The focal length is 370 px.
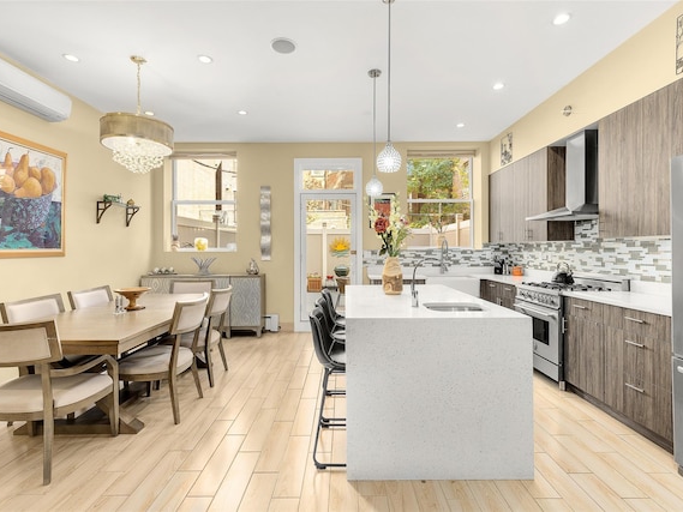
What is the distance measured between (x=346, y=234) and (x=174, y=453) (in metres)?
3.98

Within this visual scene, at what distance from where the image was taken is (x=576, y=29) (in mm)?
2829

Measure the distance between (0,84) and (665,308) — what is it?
5034mm

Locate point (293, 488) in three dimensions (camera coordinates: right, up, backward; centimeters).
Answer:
(-25, -124, -199)

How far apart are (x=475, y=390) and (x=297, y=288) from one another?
404 cm

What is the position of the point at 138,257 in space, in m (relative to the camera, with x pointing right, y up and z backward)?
(-2.95, -0.02, -5.48)

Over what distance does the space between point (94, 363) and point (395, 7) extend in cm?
313

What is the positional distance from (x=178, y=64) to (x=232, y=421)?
3.09 meters

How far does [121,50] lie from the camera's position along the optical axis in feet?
10.4

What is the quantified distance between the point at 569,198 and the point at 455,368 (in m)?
2.61

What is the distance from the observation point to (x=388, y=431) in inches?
79.4

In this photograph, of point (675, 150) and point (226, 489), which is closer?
point (226, 489)

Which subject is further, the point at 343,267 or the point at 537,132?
the point at 343,267

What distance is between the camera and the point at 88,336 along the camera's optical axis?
2.30 metres

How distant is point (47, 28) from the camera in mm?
2878

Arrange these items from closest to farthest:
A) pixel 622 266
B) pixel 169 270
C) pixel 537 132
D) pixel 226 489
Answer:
pixel 226 489
pixel 622 266
pixel 537 132
pixel 169 270

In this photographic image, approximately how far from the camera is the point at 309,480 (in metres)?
2.06

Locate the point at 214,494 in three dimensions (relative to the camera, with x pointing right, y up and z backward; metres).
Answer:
(-0.66, -1.24, -1.95)

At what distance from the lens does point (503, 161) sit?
5239 millimetres

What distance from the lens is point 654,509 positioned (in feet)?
5.90

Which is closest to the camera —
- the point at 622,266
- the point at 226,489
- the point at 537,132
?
the point at 226,489

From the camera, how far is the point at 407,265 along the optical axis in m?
5.75
